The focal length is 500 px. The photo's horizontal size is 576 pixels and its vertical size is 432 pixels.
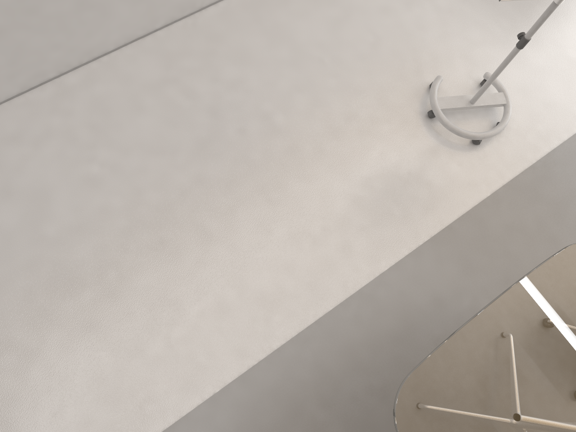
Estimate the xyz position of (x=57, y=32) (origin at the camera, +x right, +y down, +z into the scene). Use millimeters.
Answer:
(-1285, -1022, 2784)

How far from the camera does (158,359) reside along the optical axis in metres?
2.59

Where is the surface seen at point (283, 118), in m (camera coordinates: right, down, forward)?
(-0.03, -0.61, 3.14)

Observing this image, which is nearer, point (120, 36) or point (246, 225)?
point (246, 225)

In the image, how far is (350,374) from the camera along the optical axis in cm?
267

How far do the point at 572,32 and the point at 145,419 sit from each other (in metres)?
3.82

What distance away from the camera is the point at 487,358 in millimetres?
2049

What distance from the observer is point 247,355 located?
2646 millimetres

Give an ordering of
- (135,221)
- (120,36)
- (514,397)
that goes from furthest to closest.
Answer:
(120,36), (135,221), (514,397)

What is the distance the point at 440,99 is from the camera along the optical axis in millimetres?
3191

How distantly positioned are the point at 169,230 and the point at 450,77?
6.97ft

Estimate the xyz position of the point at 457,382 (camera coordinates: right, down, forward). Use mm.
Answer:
(681, 670, 2003)

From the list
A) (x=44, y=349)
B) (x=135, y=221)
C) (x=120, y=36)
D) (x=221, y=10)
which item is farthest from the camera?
(x=221, y=10)

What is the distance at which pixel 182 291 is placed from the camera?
272cm

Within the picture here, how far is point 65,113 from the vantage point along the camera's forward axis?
299 cm

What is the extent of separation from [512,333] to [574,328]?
285 millimetres

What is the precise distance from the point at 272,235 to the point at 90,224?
1017 millimetres

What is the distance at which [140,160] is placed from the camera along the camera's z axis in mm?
2940

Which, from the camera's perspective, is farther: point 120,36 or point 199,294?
point 120,36

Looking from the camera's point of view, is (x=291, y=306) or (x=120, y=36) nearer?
(x=291, y=306)

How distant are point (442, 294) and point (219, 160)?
1531 mm

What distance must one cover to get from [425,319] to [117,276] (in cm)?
172

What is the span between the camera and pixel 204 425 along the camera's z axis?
251 cm
